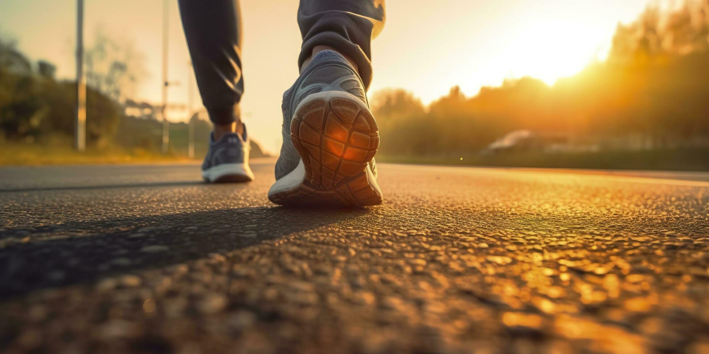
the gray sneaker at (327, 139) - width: 9.7 centimeters
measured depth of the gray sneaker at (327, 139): 45.9 centimeters
